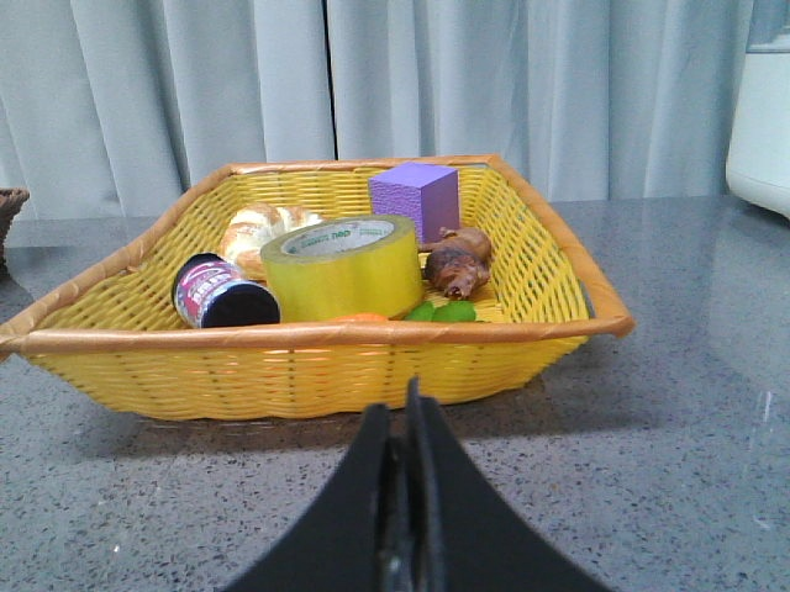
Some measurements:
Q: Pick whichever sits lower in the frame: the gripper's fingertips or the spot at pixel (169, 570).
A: the spot at pixel (169, 570)
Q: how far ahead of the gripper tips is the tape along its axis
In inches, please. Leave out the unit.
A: 10.3
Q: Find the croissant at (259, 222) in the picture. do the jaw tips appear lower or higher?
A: lower
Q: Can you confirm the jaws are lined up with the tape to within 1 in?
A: no
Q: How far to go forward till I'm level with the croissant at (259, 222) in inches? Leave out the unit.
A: 15.2
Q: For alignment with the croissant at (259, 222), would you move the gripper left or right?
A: left
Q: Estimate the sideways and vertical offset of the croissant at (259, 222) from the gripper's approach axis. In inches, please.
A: left by 4.5; down by 2.3
